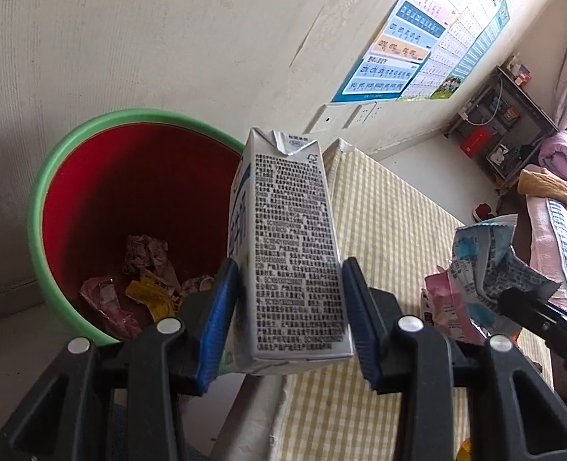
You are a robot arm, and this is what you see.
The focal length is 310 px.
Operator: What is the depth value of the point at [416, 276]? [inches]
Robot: Approximately 14.2 in
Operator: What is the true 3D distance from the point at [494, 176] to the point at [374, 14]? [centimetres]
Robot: Approximately 228.7 cm
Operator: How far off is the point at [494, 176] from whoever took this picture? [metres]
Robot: Approximately 2.119 m
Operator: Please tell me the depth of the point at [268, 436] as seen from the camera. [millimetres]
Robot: Approximately 193 mm
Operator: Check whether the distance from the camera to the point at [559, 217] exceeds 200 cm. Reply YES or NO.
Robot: NO
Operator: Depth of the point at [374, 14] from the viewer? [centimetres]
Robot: Approximately 45.0 cm
